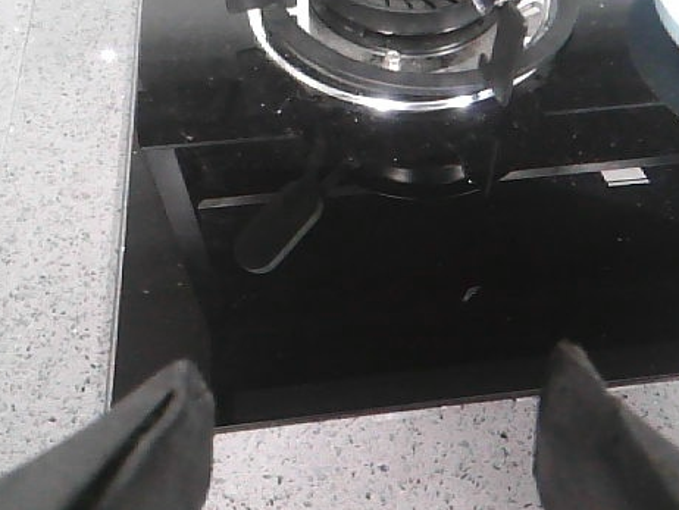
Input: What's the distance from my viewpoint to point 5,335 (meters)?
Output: 0.305 meters
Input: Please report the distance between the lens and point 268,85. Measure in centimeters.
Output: 37.6 centimeters
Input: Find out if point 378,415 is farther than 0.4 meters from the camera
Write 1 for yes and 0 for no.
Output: 0
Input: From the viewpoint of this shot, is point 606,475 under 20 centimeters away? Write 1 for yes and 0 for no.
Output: 1
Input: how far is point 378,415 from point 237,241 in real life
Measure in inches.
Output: 4.0 inches
